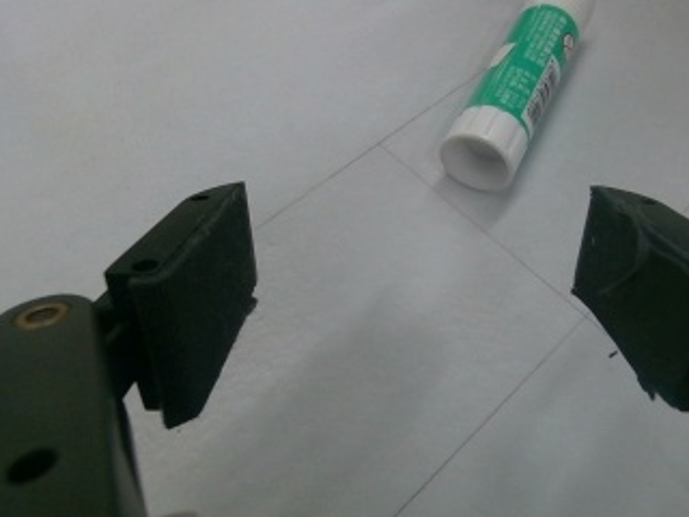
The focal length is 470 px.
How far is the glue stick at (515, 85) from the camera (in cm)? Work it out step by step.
Real size ≈ 2.2 cm
Opposite edges: (487, 71), (547, 101)
Size in pixels = sqrt((547 - 487)^2 + (101 - 71)^2) = 67 px
Distance = focal length * real size / size in pixels = 470 * 2.2 / 67 = 15.4 cm
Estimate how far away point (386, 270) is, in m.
0.15
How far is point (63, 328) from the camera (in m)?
0.07
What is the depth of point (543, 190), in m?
0.16
